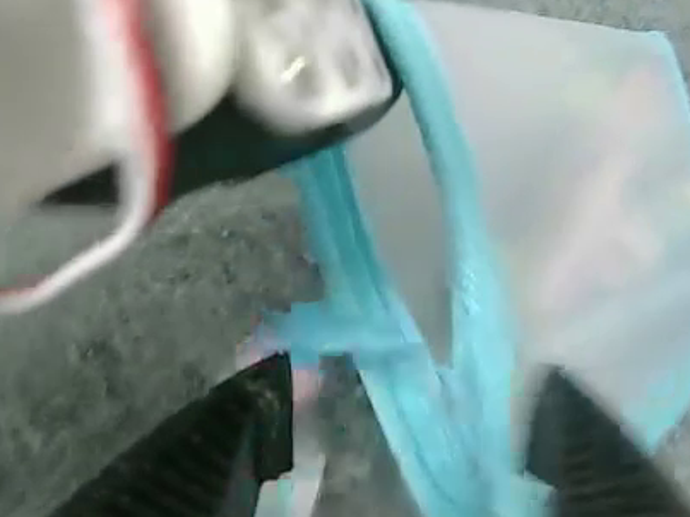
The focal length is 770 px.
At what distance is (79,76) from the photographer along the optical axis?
3.20 inches

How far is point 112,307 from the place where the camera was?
0.789 ft

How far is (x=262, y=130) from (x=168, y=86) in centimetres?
1.7

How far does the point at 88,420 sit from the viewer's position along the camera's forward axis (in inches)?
9.14

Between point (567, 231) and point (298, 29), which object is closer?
point (298, 29)

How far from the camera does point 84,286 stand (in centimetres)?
23.9

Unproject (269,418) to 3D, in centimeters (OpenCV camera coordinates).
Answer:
(-1.1, 2.4, 11.7)

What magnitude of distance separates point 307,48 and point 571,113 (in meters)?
0.191

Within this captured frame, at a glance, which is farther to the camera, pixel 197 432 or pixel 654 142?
pixel 654 142

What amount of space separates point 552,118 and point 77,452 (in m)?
0.183

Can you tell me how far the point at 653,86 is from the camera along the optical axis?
0.296m

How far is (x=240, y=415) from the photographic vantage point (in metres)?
0.112

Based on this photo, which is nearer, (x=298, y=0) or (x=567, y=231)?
(x=298, y=0)

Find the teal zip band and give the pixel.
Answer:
(480, 320)

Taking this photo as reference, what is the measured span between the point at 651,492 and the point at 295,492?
165 mm

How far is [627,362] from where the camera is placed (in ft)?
0.865

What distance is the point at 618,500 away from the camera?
0.313ft

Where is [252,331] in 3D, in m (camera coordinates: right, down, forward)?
(-0.030, 0.024, 0.251)
